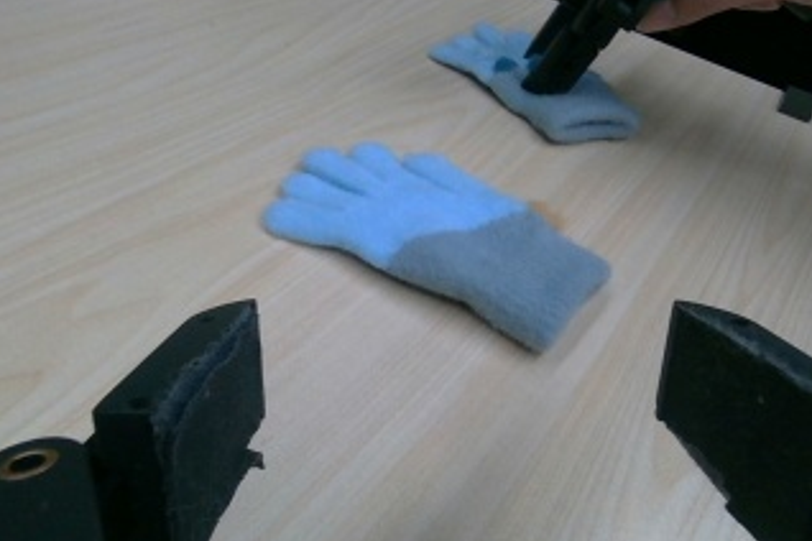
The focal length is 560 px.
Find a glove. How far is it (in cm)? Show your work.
Position in the image: (404, 213)
Edges: (303, 171), (588, 298)
Apparent size = sqrt((588 - 303)**2 + (298 - 171)**2) = 312 px
True size ~ 13.2 cm
Distance from the camera = focal length * true size / apparent size = 560 * 13.2 / 312 = 23.7 cm
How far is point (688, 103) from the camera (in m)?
0.35
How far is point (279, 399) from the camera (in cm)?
17.2
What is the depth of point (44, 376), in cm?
16.5
